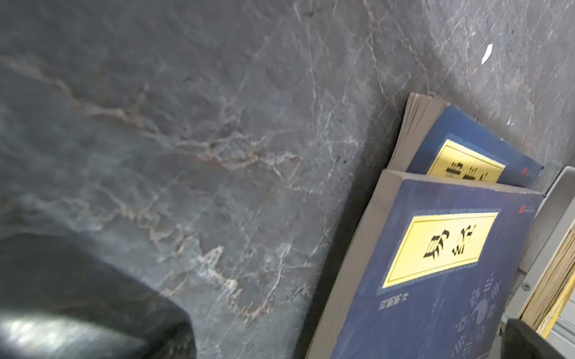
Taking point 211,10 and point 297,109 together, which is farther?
point 297,109

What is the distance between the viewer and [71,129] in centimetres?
7.0

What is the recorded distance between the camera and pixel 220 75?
8.0 cm

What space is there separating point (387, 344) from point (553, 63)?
215 millimetres

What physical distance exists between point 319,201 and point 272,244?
0.068 ft

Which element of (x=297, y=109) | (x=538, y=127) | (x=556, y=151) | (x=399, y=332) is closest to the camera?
(x=297, y=109)

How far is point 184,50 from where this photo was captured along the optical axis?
2.92 inches

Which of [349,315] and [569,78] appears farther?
[569,78]

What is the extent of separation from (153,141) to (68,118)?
0.015m

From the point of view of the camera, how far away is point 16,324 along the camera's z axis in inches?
3.13

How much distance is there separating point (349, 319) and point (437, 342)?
0.316 feet

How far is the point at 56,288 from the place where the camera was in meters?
0.081

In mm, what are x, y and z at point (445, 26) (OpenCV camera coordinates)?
(62, -57, 118)

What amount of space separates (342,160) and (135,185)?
0.063m

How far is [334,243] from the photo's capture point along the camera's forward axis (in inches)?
5.16

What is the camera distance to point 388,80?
11.2 cm

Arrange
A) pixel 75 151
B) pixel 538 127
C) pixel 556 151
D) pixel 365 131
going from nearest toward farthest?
1. pixel 75 151
2. pixel 365 131
3. pixel 538 127
4. pixel 556 151

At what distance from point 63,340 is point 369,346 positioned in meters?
0.104

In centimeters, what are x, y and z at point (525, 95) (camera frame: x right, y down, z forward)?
(15.9, -5.3, 19.2)

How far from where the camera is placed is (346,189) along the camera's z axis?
122 millimetres

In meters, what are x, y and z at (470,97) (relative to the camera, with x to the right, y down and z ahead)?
(0.092, -0.039, 0.150)

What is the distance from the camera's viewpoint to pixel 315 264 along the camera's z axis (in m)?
0.129

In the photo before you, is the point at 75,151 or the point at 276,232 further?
the point at 276,232
